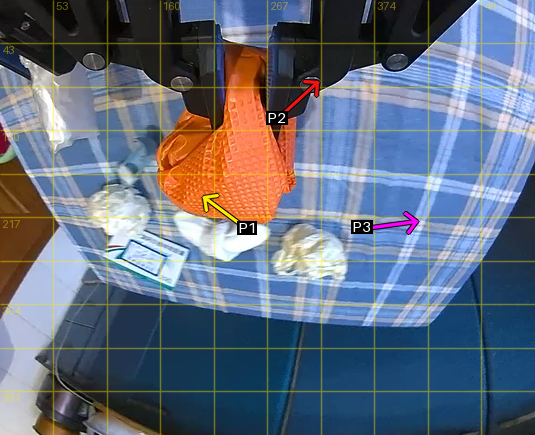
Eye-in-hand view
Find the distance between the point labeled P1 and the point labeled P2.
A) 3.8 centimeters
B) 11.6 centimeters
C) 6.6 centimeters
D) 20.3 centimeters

C

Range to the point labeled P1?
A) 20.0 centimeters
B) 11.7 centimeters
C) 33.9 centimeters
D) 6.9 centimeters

B

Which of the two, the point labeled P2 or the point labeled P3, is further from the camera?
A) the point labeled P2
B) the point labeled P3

B

